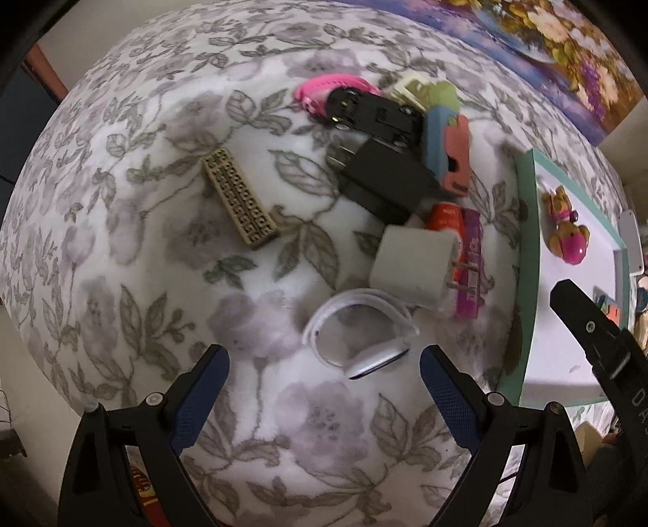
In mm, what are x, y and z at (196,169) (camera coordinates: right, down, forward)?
(-99, -85, 163)

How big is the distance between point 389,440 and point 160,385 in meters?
0.17

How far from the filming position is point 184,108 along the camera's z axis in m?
0.17

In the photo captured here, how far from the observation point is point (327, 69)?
183 mm

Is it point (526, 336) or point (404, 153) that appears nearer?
point (526, 336)

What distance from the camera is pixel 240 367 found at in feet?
0.48

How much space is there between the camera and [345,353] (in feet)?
0.50

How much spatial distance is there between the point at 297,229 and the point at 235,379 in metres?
0.11

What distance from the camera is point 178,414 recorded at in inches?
2.45

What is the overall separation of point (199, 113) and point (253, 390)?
236 mm

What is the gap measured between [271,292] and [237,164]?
0.295ft

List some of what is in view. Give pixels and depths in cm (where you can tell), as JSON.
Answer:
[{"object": "pink watch", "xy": [328, 86]}, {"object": "black charger", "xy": [385, 183], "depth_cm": 13.8}, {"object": "white smartwatch", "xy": [360, 338], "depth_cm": 15.3}, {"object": "beige patterned block", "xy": [241, 196], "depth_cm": 14.7}, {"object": "purple tube", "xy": [467, 303], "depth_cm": 14.8}, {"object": "orange tube", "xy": [445, 216], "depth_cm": 14.6}]

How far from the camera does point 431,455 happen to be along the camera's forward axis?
5.58 inches

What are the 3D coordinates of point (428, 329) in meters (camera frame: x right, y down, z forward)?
(0.072, 0.035, 0.155)

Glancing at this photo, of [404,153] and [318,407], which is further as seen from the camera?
[404,153]

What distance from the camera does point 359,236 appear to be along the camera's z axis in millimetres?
161

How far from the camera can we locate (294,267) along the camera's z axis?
6.17 inches

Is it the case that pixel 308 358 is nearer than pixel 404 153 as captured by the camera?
Yes
